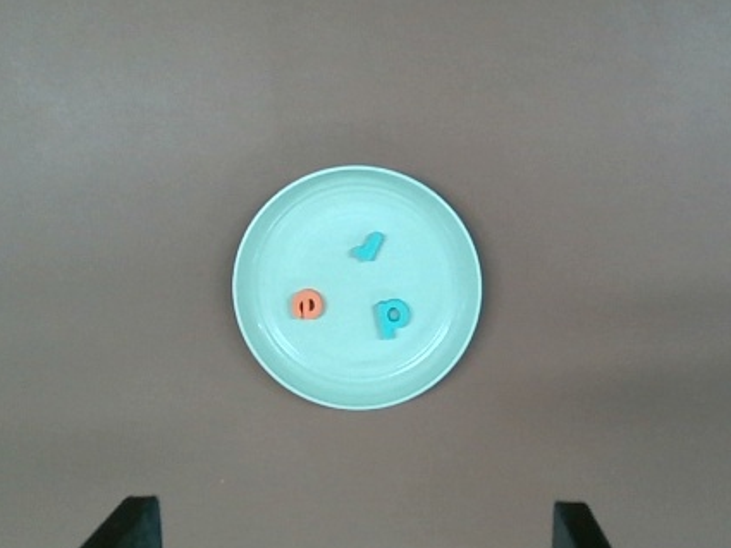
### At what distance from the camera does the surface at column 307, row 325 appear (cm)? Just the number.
56.0

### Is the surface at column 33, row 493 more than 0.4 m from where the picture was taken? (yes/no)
Yes.

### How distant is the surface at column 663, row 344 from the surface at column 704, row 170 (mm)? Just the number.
149

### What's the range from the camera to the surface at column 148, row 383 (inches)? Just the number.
23.0

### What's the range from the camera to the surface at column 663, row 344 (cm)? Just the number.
55.0

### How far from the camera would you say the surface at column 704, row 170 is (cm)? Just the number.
52.7

